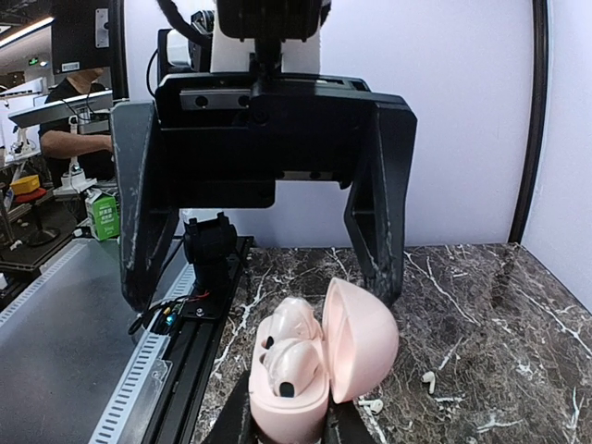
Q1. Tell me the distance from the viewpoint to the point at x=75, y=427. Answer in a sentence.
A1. The z-distance from the camera to the point at x=75, y=427 is 28.1 cm.

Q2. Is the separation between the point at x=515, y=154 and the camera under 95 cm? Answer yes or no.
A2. yes

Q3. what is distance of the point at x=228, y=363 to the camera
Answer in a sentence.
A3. The z-distance from the camera to the point at x=228, y=363 is 41.1 cm.

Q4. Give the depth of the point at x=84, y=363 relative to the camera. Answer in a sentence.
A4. Seen from the camera, the point at x=84, y=363 lies at a depth of 38.4 cm.

